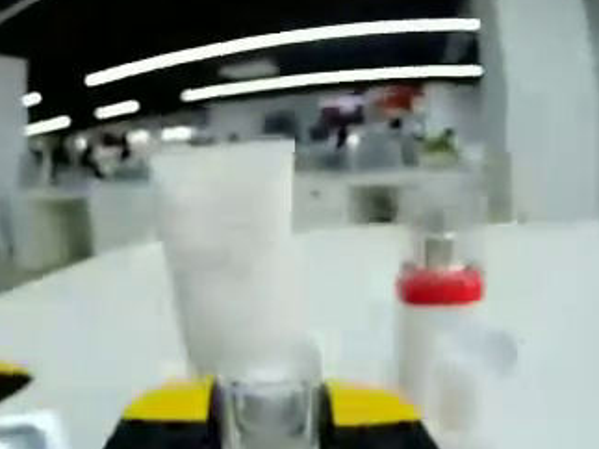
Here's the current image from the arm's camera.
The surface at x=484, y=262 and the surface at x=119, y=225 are 2.62 metres apart.
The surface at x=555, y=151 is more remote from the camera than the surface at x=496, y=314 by 1.70 metres.
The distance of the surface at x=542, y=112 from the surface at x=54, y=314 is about 2.62 metres.
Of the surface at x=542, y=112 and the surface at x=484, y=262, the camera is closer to the surface at x=484, y=262.
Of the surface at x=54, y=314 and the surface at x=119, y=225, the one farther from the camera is the surface at x=119, y=225.
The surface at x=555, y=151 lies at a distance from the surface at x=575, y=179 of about 0.24 metres.
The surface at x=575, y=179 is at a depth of 2.09 metres.
